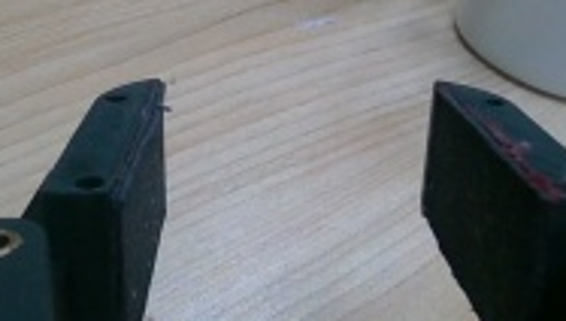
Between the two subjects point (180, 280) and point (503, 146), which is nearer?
point (503, 146)

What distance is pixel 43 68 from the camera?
7.92 inches

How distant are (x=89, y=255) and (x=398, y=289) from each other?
0.355 feet

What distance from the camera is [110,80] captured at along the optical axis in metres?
0.203

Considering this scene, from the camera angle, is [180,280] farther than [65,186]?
Yes

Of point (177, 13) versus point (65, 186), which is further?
point (177, 13)

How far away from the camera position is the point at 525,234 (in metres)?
0.078

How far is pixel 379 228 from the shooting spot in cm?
18.1

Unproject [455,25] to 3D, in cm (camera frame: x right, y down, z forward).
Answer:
(6.9, -5.4, 26.5)

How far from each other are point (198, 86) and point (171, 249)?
0.065 meters

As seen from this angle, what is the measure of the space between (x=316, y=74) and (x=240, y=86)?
0.029 metres

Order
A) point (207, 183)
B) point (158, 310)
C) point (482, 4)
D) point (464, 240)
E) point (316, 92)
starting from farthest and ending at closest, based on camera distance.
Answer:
point (482, 4) → point (316, 92) → point (207, 183) → point (158, 310) → point (464, 240)

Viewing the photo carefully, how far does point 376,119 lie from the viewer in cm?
21.4

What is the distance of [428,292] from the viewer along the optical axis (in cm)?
16.9

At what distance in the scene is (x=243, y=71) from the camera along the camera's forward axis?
0.220 meters

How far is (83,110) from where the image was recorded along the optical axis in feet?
0.628

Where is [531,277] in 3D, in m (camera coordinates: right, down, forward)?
(0.027, 0.013, 0.077)

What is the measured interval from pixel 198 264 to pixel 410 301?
5.2cm

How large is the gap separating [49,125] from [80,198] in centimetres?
12.2

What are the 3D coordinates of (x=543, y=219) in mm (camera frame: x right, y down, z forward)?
(28, 6, 74)

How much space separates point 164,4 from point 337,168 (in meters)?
0.097

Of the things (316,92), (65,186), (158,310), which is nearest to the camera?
(65,186)

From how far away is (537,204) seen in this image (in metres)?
0.075
